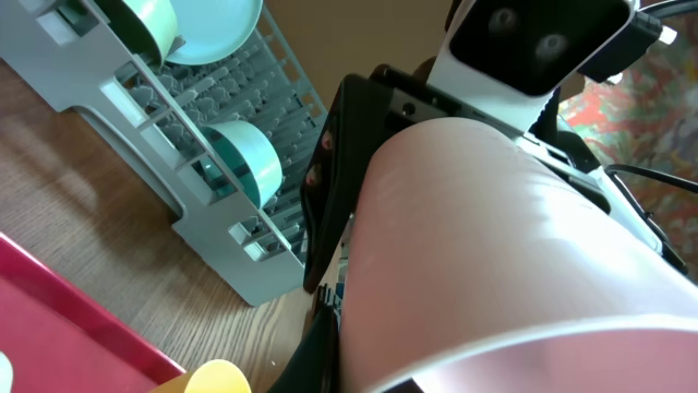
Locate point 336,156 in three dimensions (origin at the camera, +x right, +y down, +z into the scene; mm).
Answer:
(-5, -14, 125)

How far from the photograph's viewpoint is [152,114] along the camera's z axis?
33.8cm

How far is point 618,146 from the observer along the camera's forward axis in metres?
2.595

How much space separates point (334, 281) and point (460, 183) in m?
0.649

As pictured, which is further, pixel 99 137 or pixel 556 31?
pixel 99 137

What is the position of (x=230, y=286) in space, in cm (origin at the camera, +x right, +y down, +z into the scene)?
(-15.4, 11.5, 45.7)

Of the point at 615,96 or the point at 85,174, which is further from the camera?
the point at 615,96

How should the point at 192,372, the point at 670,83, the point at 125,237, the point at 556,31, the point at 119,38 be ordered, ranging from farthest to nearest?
the point at 670,83 → the point at 125,237 → the point at 119,38 → the point at 192,372 → the point at 556,31

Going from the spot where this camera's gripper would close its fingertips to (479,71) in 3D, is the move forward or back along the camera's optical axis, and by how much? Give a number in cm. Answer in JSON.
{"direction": "forward", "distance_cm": 4.6}

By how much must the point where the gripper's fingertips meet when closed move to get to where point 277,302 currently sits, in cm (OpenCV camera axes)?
(-10.8, 12.5, 43.8)

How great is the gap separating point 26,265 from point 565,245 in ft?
1.102

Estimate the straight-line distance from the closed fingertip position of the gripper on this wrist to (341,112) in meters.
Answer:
0.073

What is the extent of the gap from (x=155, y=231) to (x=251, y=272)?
11.9 centimetres

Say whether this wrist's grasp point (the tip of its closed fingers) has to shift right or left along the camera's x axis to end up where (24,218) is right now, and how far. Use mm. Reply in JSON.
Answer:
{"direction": "left", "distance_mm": 256}

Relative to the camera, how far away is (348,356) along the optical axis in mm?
68

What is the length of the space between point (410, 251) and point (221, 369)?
27.7 cm

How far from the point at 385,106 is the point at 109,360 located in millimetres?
312

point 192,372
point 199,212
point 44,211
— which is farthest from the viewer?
point 199,212

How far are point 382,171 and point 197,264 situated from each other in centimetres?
37.9

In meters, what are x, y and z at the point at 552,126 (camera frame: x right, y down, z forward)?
(0.133, -0.047, 0.230)

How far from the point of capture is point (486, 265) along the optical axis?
6.0 centimetres

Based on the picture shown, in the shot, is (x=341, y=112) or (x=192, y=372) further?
(x=192, y=372)

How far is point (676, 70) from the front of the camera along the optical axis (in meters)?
2.303

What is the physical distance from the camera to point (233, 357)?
41.5cm

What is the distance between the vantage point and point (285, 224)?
52.6cm

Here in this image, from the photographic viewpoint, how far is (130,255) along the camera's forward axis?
1.134 feet

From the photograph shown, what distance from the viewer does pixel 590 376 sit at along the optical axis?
0.297ft
